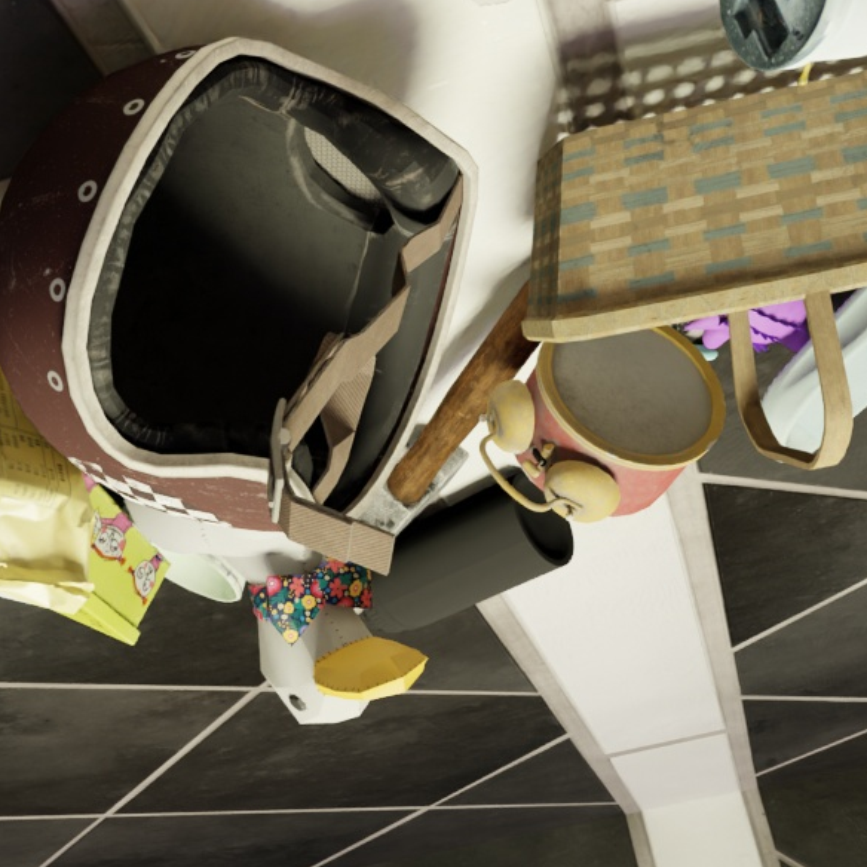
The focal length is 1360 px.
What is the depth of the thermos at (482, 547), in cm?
118.0
